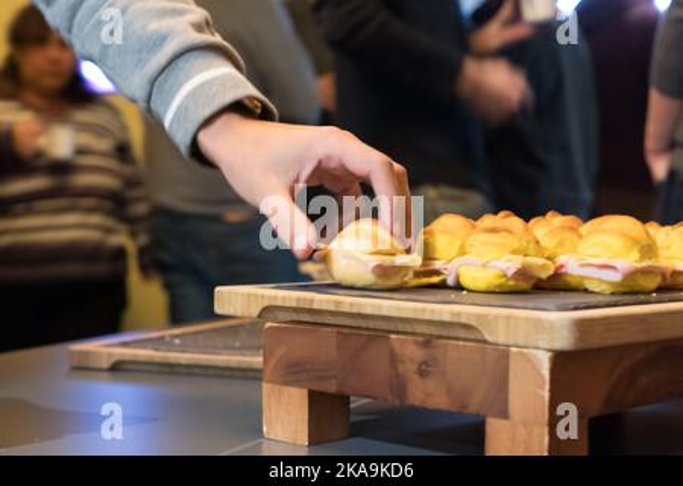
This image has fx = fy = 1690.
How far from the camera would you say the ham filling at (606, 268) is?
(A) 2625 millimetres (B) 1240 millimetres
B
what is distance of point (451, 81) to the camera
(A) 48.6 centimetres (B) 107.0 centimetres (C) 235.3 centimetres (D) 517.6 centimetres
C
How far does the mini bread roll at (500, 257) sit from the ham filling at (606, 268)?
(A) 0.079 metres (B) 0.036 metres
A
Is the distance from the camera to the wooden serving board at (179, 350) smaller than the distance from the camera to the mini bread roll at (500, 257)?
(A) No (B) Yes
A
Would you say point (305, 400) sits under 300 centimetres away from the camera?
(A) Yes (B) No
A
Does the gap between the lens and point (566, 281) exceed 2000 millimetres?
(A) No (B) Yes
A
